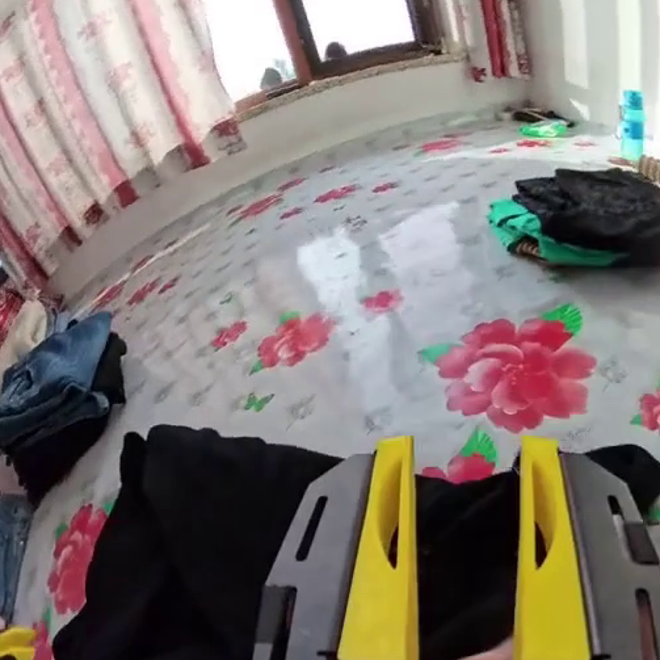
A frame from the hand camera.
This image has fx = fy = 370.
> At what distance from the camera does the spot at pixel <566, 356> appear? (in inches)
17in, roughly.
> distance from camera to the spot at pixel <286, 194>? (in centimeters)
It's 163cm away.
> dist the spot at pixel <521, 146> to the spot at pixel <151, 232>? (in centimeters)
I'd say 185cm.
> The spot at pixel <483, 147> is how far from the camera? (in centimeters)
I'd estimate 140cm.
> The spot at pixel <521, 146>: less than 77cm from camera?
nope
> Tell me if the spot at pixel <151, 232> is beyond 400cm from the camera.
nope
